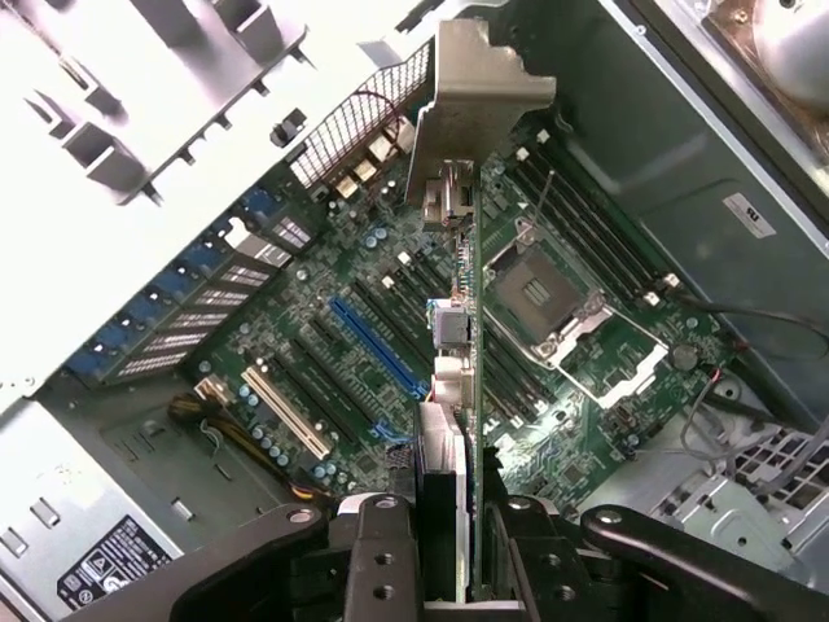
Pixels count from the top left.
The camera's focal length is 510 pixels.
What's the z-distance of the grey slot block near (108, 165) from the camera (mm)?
364

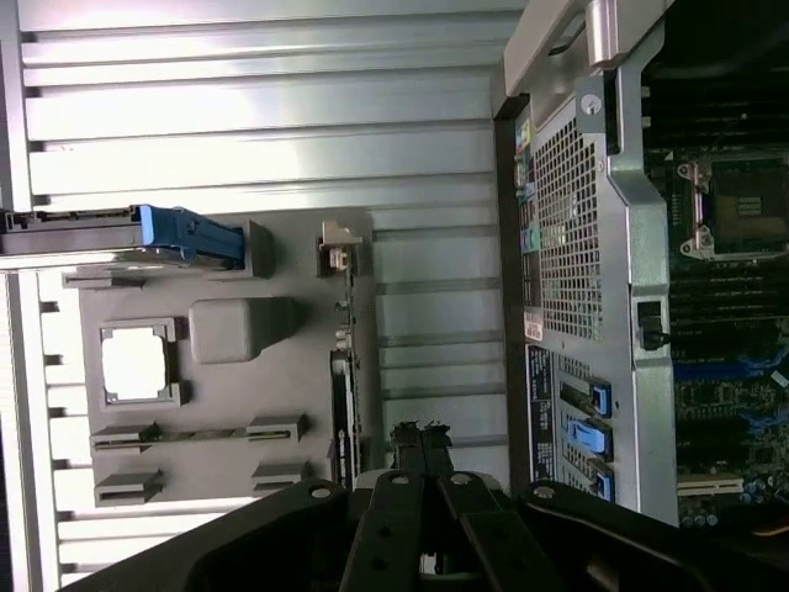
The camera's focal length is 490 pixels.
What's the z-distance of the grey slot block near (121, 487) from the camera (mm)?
334

